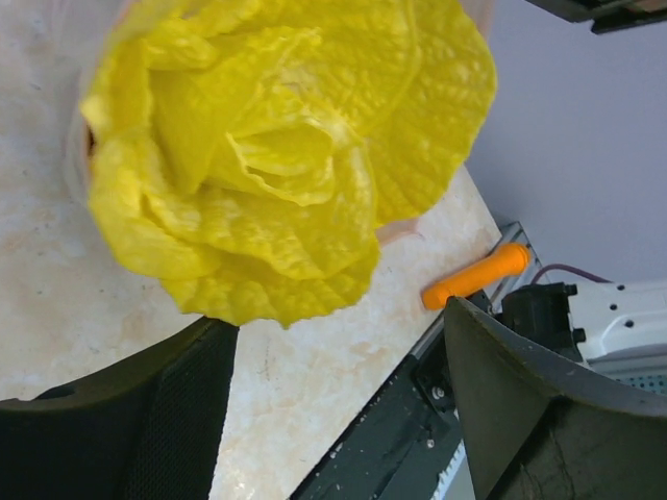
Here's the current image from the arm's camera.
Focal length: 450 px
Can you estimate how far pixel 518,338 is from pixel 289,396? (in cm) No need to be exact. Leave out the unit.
31
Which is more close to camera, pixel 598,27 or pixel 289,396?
pixel 598,27
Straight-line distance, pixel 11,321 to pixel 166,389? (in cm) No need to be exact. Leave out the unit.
25
